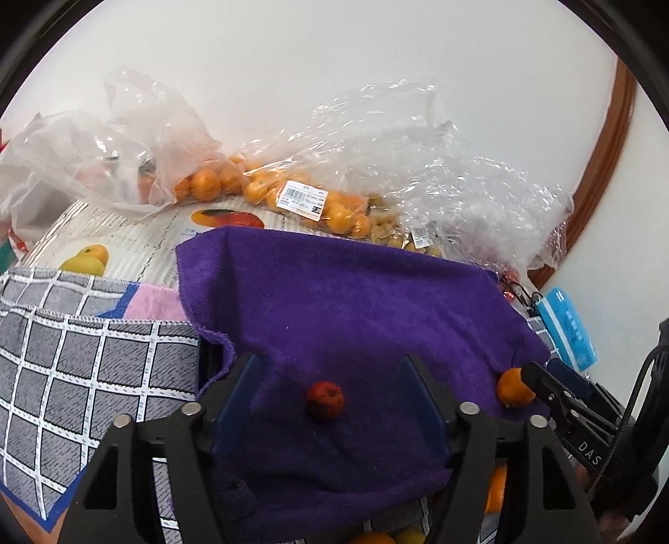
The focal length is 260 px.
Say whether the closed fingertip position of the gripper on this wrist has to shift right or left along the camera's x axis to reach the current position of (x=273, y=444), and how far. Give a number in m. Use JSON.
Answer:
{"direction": "left", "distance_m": 0.031}

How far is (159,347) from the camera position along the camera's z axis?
0.454 feet

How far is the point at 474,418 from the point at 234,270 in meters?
0.18

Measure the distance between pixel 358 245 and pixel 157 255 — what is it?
0.616 feet

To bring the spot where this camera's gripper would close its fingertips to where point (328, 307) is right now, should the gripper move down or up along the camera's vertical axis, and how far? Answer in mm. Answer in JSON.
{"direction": "up", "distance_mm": 21}

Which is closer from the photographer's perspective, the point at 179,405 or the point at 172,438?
the point at 172,438

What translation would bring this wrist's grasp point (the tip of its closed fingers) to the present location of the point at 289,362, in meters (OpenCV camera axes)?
(-0.027, 0.013, 0.035)

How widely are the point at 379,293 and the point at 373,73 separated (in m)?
0.30

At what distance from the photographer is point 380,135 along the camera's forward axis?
28.0 centimetres

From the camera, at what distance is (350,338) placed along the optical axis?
0.20m

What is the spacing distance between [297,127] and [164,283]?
0.765 feet

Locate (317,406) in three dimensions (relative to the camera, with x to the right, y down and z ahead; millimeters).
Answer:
(-8, 66, 136)

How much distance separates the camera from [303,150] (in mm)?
280

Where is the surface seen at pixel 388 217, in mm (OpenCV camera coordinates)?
(73, -93, 312)

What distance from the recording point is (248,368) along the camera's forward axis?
0.10 meters

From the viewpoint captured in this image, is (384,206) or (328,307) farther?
(384,206)

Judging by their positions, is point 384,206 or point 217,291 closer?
point 217,291

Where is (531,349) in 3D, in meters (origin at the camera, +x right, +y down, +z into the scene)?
(0.231, 0.067, 0.224)

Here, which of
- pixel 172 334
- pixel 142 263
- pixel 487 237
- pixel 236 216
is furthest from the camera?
pixel 487 237

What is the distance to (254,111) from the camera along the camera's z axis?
0.28m

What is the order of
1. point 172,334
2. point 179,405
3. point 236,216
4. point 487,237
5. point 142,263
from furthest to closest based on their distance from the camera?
point 487,237
point 236,216
point 142,263
point 172,334
point 179,405

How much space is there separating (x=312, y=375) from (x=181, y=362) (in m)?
0.09

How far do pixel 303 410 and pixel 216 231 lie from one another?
0.15 m

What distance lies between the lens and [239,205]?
292 mm

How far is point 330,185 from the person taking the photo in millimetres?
299

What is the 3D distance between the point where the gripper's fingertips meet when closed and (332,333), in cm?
6.5

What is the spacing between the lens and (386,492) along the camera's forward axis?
0.313 ft
